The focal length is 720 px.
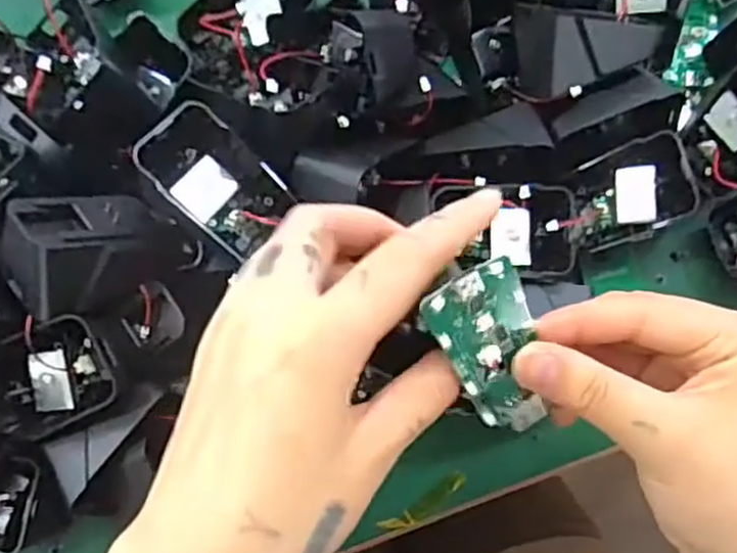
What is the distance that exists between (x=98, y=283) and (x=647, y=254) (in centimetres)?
27.7

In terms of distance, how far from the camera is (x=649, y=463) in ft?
0.740

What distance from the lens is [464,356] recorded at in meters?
0.232

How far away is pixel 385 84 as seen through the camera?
340mm

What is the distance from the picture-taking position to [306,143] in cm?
34.6

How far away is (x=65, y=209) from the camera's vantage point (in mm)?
334

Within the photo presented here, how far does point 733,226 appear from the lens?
37.5cm

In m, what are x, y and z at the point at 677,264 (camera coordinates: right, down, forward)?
(0.171, -0.005, 0.384)

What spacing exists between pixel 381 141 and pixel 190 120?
3.37 inches

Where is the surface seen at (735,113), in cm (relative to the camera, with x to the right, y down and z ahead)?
(19.6, -8.4, 37.9)

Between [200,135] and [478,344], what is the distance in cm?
17.4

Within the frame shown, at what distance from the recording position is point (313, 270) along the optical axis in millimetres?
236

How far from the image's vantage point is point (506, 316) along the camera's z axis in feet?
0.759

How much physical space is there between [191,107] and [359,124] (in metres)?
0.074

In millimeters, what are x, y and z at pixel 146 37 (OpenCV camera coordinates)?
(-103, -111, 385)

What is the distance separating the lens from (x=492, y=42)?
0.387 m
